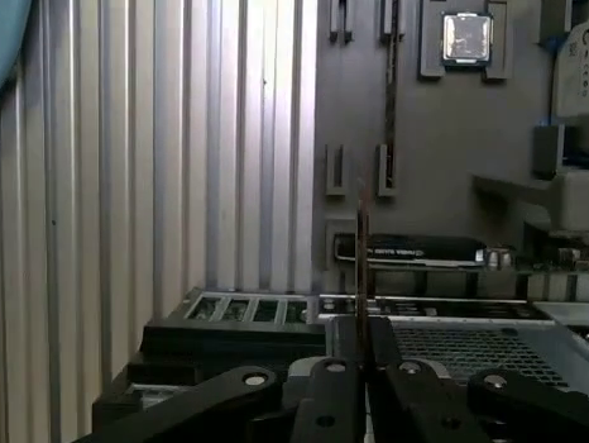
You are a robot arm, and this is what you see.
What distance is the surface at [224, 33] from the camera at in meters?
Roughly 0.355 meters
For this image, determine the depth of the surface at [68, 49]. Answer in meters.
Roughly 0.360 meters
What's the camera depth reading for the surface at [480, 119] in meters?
Roughly 0.350 meters
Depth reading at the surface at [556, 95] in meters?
Roughly 0.334 meters
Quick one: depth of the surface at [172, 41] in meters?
Roughly 0.357 meters
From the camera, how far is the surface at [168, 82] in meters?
Roughly 0.361 meters
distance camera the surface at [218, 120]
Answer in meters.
Roughly 0.364 meters
